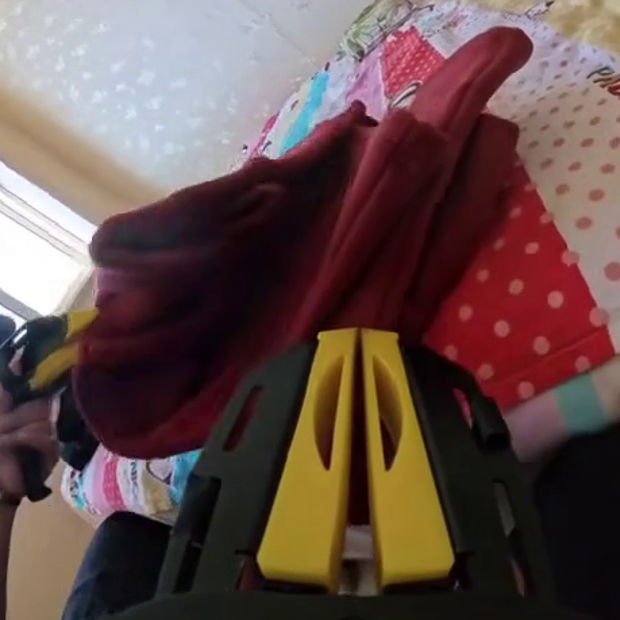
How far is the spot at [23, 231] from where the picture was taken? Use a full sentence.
The depth of the spot at [23, 231] is 1873 millimeters.
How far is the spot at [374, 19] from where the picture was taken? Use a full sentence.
The depth of the spot at [374, 19] is 987 millimeters.
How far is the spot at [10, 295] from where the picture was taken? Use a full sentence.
The depth of the spot at [10, 295] is 1670 millimeters.
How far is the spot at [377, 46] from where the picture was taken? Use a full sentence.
The depth of the spot at [377, 46] is 1010 millimeters.
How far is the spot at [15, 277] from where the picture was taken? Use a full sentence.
The depth of the spot at [15, 277] is 1747 millimeters.
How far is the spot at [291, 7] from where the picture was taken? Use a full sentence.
The depth of the spot at [291, 7] is 1304 millimeters.
